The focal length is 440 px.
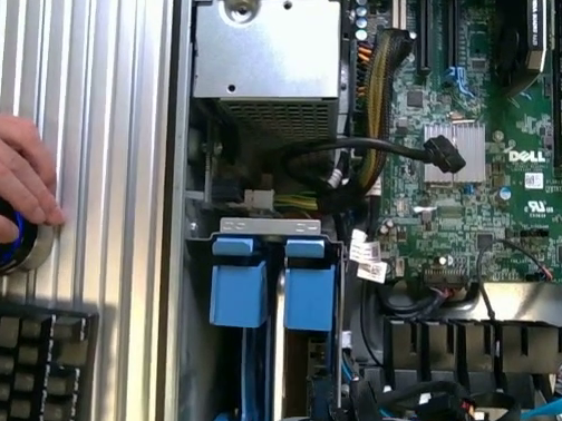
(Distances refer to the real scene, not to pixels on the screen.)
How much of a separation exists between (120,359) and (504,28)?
1.243 ft

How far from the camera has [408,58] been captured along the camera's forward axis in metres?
0.332

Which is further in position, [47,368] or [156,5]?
[156,5]

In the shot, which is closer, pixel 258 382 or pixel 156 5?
pixel 258 382

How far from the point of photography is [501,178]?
1.038 ft

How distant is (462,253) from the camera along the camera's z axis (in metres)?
0.315

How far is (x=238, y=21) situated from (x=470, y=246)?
0.742ft

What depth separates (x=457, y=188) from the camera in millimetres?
319

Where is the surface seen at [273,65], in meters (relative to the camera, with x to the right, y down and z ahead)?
(-0.003, -0.062, 0.190)

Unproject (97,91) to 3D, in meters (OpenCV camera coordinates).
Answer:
(-0.155, -0.101, 0.382)

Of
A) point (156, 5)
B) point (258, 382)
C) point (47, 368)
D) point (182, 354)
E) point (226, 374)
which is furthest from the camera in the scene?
point (156, 5)

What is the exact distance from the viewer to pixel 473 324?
0.789 feet

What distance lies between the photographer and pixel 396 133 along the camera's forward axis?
32.8 centimetres

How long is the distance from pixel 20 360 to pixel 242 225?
0.791 ft

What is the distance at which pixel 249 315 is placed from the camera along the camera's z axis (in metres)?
0.190

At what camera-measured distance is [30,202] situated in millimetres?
341

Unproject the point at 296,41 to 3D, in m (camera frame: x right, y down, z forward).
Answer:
(0.007, -0.072, 0.190)

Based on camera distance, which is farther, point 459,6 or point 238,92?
point 459,6

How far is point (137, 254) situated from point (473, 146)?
27.4 cm

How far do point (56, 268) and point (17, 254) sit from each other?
32mm

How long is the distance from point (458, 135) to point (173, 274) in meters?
0.233

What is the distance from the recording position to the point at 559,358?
0.757 ft

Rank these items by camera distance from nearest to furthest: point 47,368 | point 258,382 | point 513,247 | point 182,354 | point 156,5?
point 182,354 < point 258,382 < point 513,247 < point 47,368 < point 156,5
